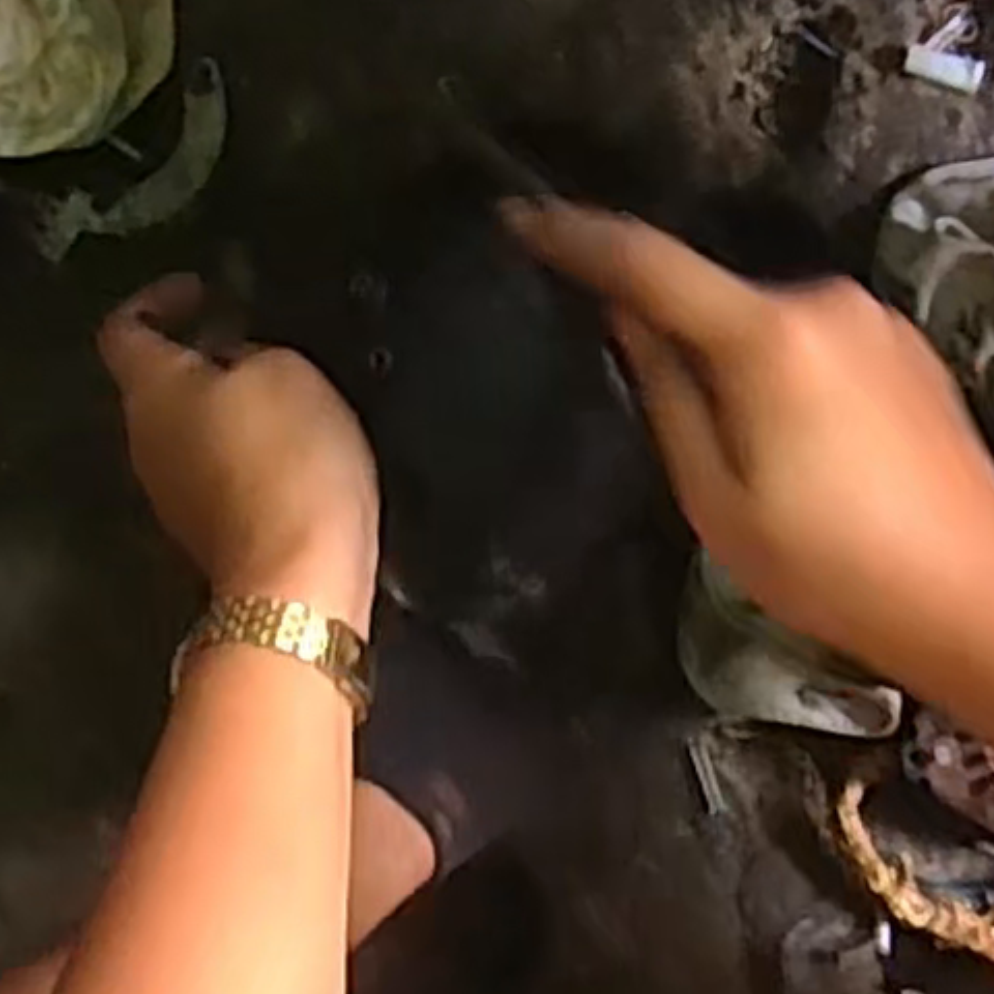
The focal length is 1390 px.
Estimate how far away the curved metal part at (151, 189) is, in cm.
63.0
